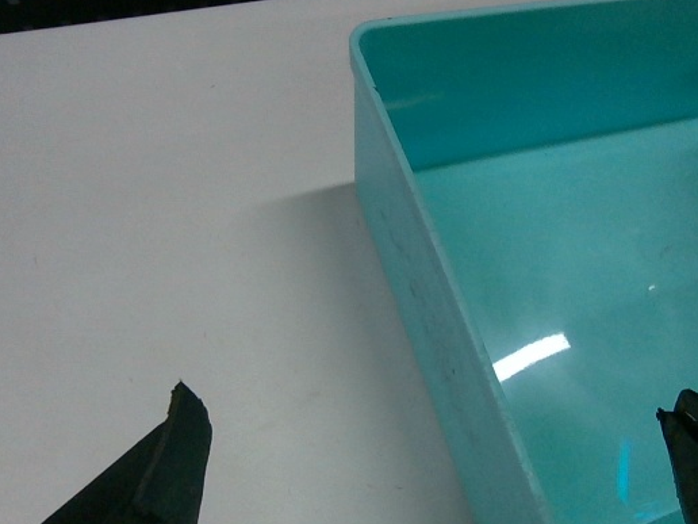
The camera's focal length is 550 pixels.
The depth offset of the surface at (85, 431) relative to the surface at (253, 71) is -108 millimetres.
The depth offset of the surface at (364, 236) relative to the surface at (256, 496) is 67 millimetres.
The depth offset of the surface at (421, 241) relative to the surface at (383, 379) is -62 millimetres.
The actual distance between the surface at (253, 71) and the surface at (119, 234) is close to 133 millimetres.
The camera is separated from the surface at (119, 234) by 286 millimetres.
